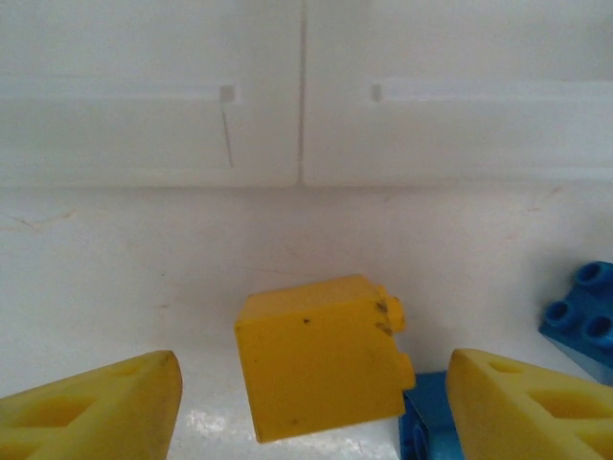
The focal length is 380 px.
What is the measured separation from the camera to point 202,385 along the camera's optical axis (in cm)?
12.4

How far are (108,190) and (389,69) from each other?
97mm

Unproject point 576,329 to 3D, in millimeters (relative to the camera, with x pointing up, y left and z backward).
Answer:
(-31, -83, -114)

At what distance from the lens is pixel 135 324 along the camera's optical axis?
12.2 cm

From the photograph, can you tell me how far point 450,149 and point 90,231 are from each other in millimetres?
110

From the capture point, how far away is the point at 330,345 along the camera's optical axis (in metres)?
0.093

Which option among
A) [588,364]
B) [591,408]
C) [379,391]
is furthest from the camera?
[588,364]

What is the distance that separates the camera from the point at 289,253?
123mm

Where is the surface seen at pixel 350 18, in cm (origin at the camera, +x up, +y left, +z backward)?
(6.6, -1.4, -11.7)

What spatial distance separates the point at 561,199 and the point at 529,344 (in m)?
0.050

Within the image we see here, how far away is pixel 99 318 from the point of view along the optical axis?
0.122m

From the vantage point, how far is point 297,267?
0.405ft

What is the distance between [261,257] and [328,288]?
0.083 feet

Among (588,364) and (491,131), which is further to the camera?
(588,364)

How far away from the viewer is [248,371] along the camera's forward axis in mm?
92

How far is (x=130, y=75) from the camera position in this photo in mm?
117
